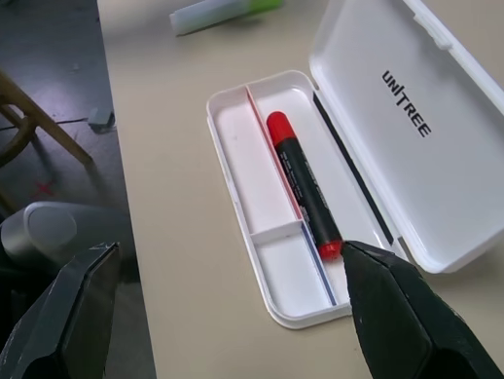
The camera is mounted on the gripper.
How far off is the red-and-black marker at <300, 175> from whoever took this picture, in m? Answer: 0.260 metres
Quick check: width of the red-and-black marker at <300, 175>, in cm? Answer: 1.6 centimetres
